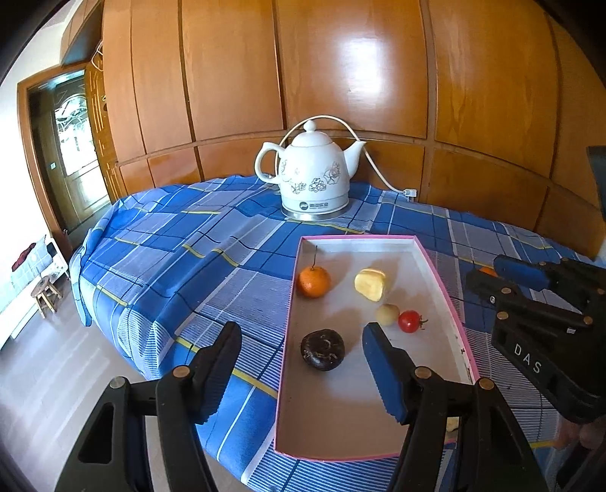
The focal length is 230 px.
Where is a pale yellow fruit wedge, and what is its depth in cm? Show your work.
Pixel: (369, 282)
Edges: (365, 296), (373, 268)
Apparent span = √((373 - 365)² + (296 - 268)²) = 29 px
Physical span ≈ 3.7 cm
Depth = focal length · physical span / apparent span = 230 · 3.7 / 29 = 29.3 cm
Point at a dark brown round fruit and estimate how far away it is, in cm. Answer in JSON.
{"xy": [322, 347], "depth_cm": 21.2}
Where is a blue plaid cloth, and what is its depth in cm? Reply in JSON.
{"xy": [175, 262], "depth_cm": 37.1}
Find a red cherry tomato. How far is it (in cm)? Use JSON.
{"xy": [409, 321], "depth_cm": 22.9}
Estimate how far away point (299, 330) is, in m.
0.26
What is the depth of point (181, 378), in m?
0.07
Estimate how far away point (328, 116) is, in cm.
50.3
